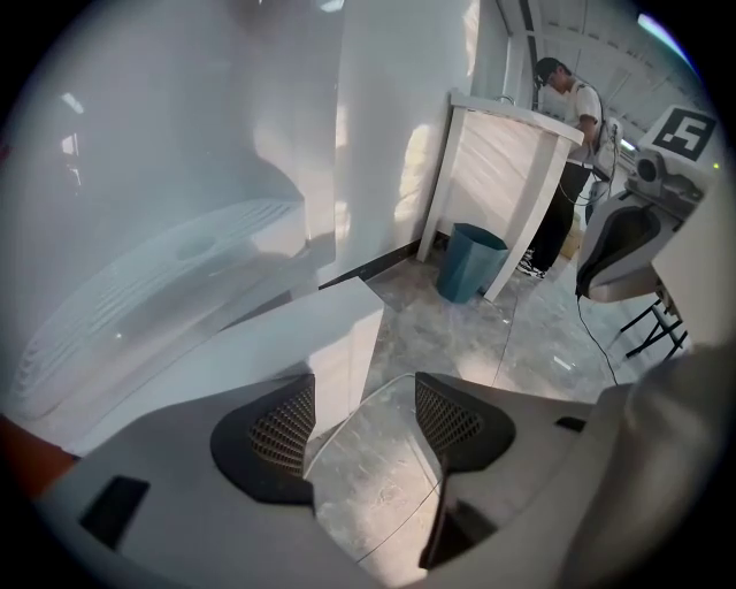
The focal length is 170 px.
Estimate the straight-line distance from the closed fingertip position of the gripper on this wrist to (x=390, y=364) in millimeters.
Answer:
418

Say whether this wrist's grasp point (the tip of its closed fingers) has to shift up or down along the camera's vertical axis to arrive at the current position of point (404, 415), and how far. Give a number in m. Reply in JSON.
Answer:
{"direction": "down", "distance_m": 0.266}

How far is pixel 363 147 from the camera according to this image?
37.9 centimetres

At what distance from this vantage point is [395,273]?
0.818 meters

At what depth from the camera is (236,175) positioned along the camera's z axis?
0.073 m

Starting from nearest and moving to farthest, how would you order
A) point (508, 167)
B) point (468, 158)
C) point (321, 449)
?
point (321, 449)
point (508, 167)
point (468, 158)

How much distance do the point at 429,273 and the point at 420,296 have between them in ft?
0.651

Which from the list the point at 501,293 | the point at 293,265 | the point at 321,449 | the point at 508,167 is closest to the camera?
the point at 293,265

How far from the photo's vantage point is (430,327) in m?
0.603

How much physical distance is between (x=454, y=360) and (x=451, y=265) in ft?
1.188

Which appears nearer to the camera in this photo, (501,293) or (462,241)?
(462,241)

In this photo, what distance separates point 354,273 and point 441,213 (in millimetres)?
508

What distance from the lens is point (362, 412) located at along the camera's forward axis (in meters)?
0.384

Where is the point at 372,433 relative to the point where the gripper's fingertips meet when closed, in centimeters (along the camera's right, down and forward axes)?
(0.7, 28.8, 23.9)

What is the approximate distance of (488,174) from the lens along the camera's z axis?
52.5 centimetres

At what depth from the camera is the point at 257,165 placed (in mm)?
76

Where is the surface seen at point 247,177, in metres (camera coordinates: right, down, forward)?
(-0.067, -0.065, 0.076)

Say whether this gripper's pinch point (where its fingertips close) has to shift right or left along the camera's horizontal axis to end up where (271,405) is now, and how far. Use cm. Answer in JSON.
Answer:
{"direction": "left", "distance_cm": 4.3}

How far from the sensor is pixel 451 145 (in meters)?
0.546

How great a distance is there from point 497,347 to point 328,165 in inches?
29.70

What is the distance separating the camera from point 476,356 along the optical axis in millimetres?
524

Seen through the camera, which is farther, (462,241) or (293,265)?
(462,241)

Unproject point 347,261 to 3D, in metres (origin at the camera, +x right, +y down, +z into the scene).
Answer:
(-0.064, -0.108, 0.606)

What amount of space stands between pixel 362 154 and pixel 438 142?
0.440m

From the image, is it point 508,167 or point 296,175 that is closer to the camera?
point 296,175

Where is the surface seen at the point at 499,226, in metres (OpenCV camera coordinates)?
(0.560, -0.276, 0.593)

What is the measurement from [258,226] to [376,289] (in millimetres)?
653
